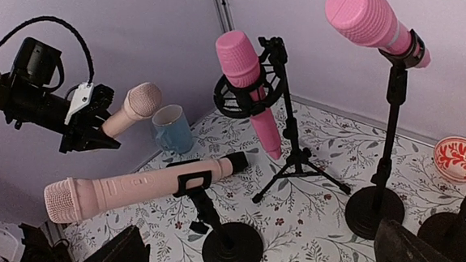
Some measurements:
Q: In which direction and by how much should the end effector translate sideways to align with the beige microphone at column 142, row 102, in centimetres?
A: From here, 15.9 centimetres to the left.
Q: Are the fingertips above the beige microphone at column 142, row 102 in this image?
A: No.
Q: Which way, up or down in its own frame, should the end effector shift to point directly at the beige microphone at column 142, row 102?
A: You'd move down.
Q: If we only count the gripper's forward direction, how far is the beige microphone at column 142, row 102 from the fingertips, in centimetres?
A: 26.2 centimetres more.
